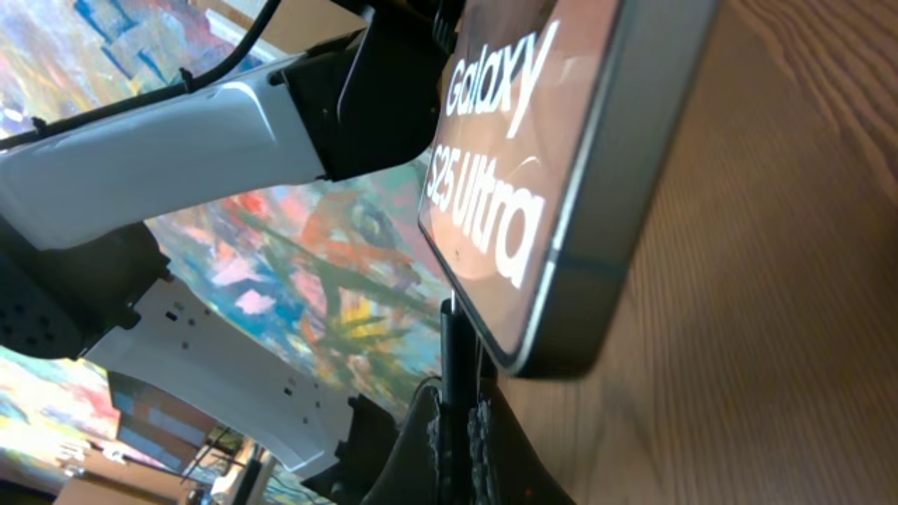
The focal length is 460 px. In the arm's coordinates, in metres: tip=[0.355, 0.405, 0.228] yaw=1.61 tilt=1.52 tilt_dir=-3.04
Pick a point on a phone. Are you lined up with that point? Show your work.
Phone: at (571, 69)
Where the gripper would land if lowered vertically: below the image
Error right in the image ≈ 0.064 m
Error up in the image ≈ -0.020 m (as if seen from straight overhead; perspective puts the point's pixel above the landing spot)
Image right, in the arm's axes = (cos(yaw), sin(yaw)) = (cos(1.61), sin(1.61)) = (-0.039, 0.999)
Image up, in the arm's axes = (-sin(yaw), cos(yaw)) = (-0.999, -0.039)
Move = error right × image right + error up × image up = 0.064 × (-0.039, 0.999) + (-0.020) × (-0.999, -0.039) = (0.017, 0.065) m
Goal = tip + move = (0.355, 0.405) + (0.017, 0.065) = (0.372, 0.470) m
Length of the move = √(0.017² + 0.065²) = 0.067 m
Lined up (within 0.02 m)? 0.067 ≥ 0.02, so no
